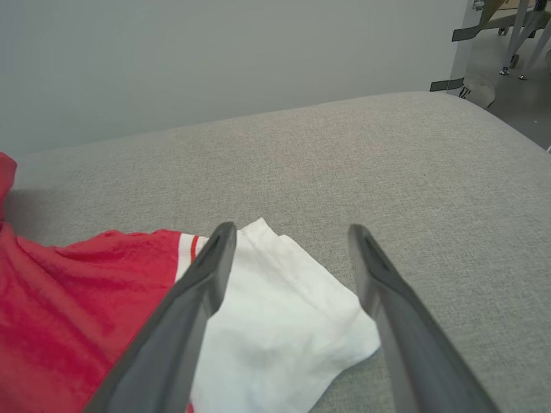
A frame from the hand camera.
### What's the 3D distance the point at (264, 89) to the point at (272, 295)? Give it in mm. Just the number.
492

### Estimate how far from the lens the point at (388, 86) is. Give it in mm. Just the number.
564

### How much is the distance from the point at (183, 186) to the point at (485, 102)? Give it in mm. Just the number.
1218

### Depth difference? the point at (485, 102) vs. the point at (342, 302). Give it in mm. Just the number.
855

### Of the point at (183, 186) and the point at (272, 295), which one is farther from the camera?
point at (183, 186)

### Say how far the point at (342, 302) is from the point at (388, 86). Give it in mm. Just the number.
535

